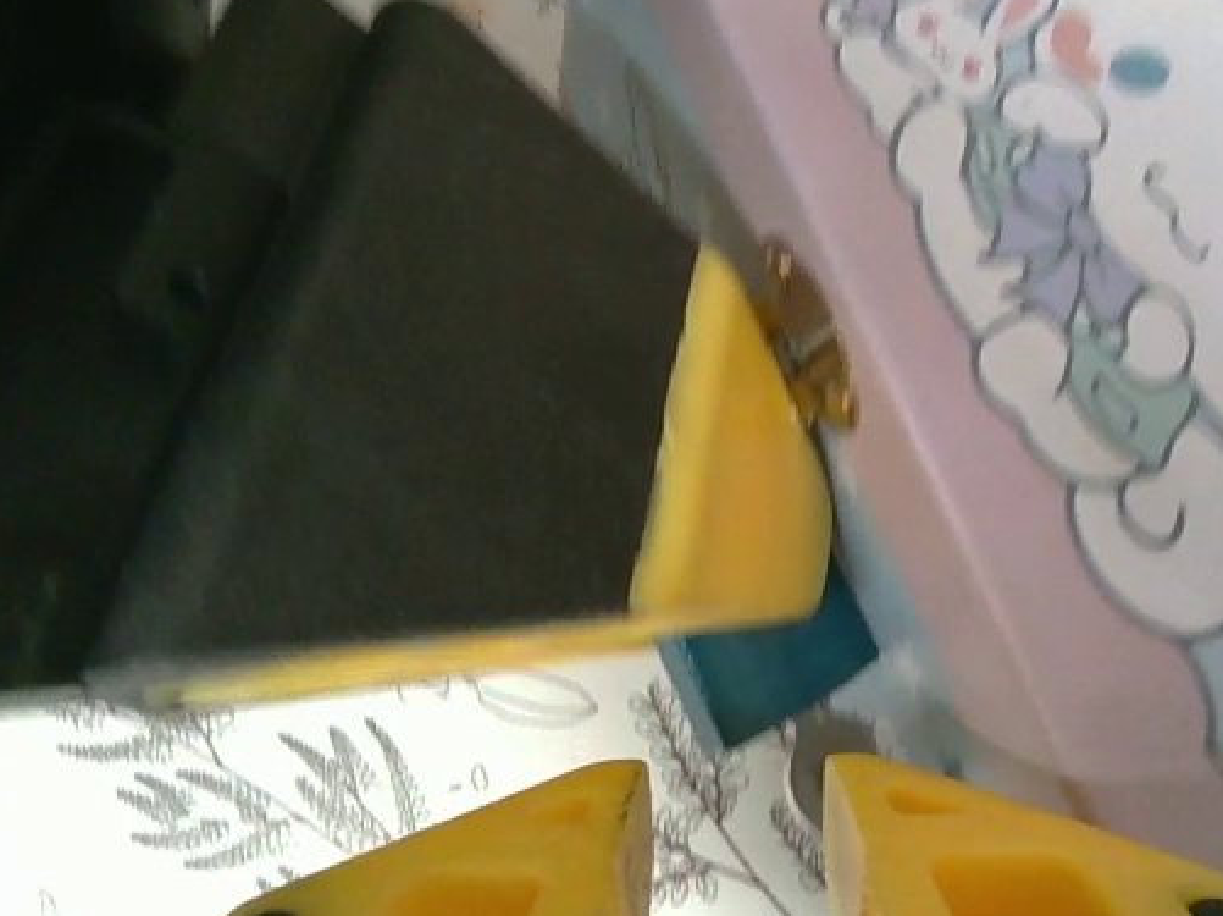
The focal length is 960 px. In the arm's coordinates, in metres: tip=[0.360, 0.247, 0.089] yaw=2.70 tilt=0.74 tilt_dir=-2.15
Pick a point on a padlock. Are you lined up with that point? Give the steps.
Padlock: pixel (809, 343)
Going straight down, the gripper lands at: (683, 772)
Error right in the picture ≈ 0.007 m
Error up in the picture ≈ 0.045 m
Picture right, in the arm's axes = (cos(yaw), sin(yaw)) = (cos(2.70), sin(2.70)) = (-0.904, 0.427)
Picture up, in the arm's axes = (-sin(yaw), cos(yaw)) = (-0.427, -0.904)
Move = error right × picture right + error up × picture up = 0.007 × (-0.904, 0.427) + 0.045 × (-0.427, -0.904) = (-0.026, -0.038) m
New position = tip + move = (0.360, 0.247) + (-0.026, -0.038) = (0.334, 0.209) m
Distance to move = √((-0.026)² + (-0.038)²) = 0.046 m
Lined up (within 0.02 m)? 0.046 ≥ 0.02, so no
